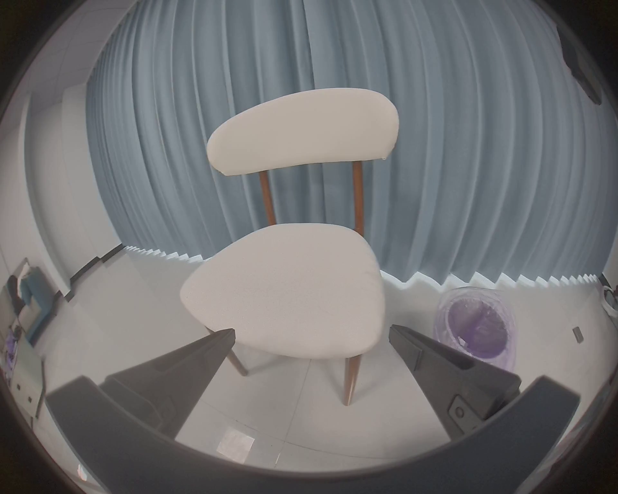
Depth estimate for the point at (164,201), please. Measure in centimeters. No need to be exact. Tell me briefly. The point at (164,201) lies at roughly 91 centimeters from the camera.
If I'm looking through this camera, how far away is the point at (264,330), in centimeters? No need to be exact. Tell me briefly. In this image, the depth of the point at (264,330) is roughly 22 centimeters.
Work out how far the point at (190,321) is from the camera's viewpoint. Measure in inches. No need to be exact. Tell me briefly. The estimated depth of the point at (190,321) from the camera is 28 inches.
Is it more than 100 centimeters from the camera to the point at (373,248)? No.
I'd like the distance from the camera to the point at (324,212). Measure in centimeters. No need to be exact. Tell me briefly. Relative to the camera, the point at (324,212) sits at a depth of 69 centimeters.
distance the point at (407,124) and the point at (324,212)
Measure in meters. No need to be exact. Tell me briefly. The point at (407,124) and the point at (324,212) are 0.48 meters apart.
